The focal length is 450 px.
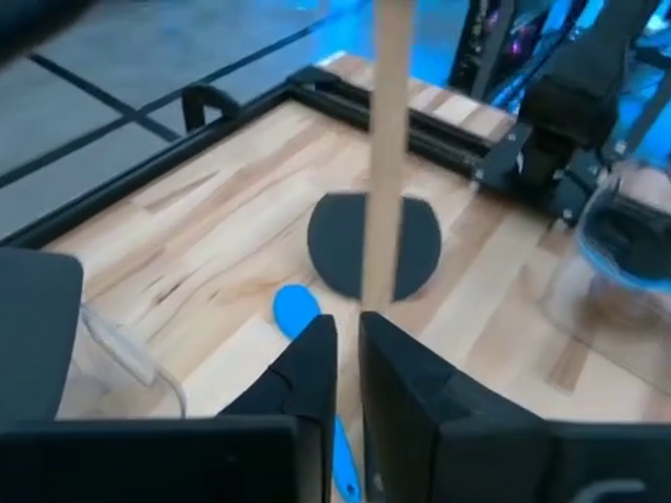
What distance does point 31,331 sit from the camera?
28.1 centimetres

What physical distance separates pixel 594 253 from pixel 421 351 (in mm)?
356

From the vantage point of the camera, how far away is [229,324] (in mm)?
412

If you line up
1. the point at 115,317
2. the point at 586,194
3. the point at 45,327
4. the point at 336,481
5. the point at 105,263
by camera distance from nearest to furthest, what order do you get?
the point at 45,327
the point at 336,481
the point at 115,317
the point at 105,263
the point at 586,194

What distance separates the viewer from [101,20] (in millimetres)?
2887

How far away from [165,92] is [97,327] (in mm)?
2329

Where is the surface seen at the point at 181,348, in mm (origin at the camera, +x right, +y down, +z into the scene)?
(-137, 86, 391)

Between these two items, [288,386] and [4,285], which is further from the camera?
[4,285]

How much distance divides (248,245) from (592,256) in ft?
1.050

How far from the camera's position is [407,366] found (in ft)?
0.251

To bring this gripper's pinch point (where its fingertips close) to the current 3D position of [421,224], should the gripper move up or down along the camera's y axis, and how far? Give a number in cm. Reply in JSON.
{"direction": "up", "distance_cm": 4.7}

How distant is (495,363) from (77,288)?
13.51 inches

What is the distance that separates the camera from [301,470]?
0.121 feet

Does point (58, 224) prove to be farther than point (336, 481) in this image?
Yes

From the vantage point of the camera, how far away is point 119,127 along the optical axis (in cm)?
210.2

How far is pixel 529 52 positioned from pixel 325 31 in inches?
49.33

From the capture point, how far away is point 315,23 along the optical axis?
306.6 cm

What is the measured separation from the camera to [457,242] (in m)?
0.510

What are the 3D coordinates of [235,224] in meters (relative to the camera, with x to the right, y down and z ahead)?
(-0.112, -0.030, 0.501)

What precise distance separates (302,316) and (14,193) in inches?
73.52

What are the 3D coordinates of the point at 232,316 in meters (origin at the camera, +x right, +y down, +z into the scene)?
(-0.096, 0.061, 0.419)

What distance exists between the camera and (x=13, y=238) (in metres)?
0.438

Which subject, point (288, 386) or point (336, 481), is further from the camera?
point (336, 481)

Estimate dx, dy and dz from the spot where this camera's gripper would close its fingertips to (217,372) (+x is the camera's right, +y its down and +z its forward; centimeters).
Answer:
(-10.5, 8.3, 27.0)

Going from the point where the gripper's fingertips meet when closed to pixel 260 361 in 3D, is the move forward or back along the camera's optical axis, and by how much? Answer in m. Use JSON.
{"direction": "forward", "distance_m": 0.281}

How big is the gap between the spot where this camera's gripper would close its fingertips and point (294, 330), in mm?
309

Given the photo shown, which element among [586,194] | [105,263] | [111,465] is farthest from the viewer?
[586,194]
